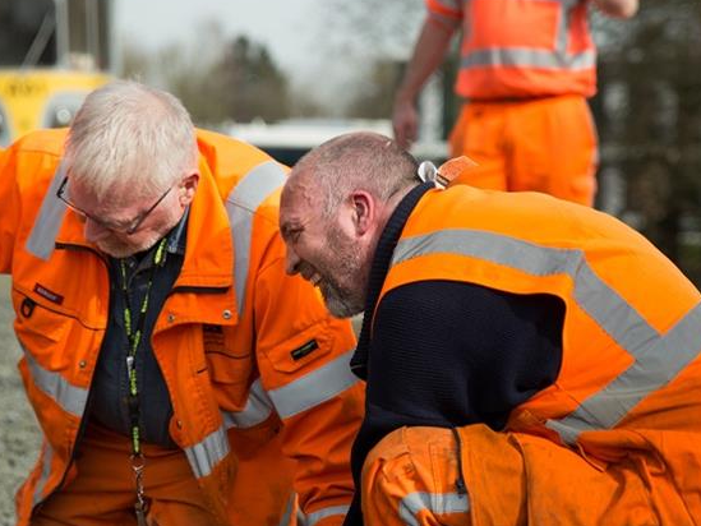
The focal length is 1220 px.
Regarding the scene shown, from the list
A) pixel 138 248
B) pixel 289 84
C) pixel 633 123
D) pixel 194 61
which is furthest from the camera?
pixel 289 84

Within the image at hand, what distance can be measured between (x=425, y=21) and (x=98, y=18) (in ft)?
34.2

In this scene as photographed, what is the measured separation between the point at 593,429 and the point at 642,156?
14.7 m

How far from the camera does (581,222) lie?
94.4 inches

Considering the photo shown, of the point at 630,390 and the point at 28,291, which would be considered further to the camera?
the point at 28,291

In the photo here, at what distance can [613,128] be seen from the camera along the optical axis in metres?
17.3

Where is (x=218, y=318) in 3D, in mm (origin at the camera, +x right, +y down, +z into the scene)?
(-320, 135, 2959)

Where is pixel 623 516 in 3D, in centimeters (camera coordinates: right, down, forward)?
(49, 46, 222)

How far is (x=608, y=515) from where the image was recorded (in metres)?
2.23

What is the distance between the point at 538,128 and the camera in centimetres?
484

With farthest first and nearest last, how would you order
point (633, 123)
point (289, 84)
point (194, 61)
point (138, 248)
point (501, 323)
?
point (289, 84), point (194, 61), point (633, 123), point (138, 248), point (501, 323)

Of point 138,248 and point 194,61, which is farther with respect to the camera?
point 194,61

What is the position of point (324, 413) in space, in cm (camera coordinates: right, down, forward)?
(-6, 36, 293)

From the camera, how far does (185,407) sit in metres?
3.03

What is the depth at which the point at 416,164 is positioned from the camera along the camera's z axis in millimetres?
2619

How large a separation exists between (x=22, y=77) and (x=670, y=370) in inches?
519

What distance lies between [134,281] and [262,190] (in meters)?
0.40

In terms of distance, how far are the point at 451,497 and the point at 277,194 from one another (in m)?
1.09

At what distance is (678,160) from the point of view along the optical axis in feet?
52.2

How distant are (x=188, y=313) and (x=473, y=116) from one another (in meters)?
2.35

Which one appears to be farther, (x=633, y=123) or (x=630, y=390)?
(x=633, y=123)

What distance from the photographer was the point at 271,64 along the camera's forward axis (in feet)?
202

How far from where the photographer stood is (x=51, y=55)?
47.6 ft
